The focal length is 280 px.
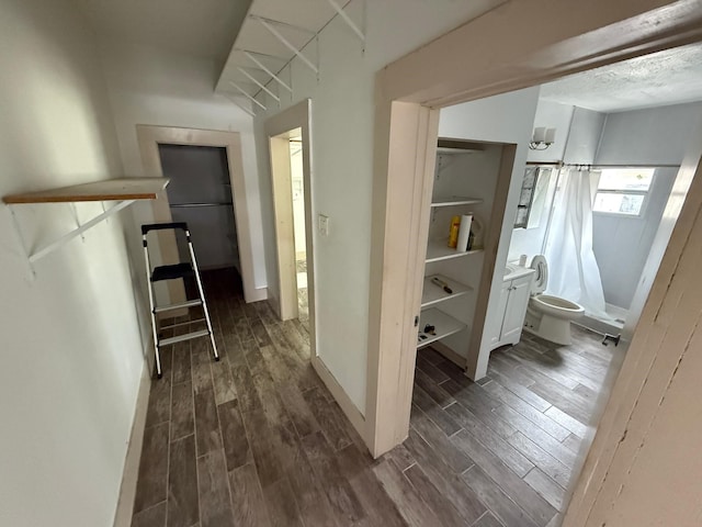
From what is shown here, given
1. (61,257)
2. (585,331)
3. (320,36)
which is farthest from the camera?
(585,331)

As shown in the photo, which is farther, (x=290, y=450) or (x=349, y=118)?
(x=290, y=450)

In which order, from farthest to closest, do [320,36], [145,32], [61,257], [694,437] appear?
[145,32]
[320,36]
[61,257]
[694,437]

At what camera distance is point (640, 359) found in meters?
0.48

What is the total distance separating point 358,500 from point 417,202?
150 cm

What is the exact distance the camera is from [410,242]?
129cm

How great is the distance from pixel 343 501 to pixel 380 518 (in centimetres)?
19

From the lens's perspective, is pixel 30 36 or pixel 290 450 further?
pixel 290 450

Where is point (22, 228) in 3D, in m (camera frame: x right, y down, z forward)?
(-1.04, -0.11, 0.88)

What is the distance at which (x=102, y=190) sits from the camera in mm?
1089

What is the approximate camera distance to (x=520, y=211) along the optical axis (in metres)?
3.03

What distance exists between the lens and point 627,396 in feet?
1.65

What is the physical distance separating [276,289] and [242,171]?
1322mm

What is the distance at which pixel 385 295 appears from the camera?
1310mm

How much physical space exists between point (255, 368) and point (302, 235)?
122 inches

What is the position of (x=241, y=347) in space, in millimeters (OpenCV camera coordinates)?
(-1018, 783, 2604)

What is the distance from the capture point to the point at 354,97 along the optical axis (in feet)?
4.22

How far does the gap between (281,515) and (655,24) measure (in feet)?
6.69

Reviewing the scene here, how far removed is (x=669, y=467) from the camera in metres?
0.44

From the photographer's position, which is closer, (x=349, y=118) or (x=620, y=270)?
(x=349, y=118)

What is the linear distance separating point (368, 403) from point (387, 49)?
1.70 m

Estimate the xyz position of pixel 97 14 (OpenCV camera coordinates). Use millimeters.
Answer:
(-1703, -1667, 1872)

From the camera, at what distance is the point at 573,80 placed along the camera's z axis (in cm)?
216
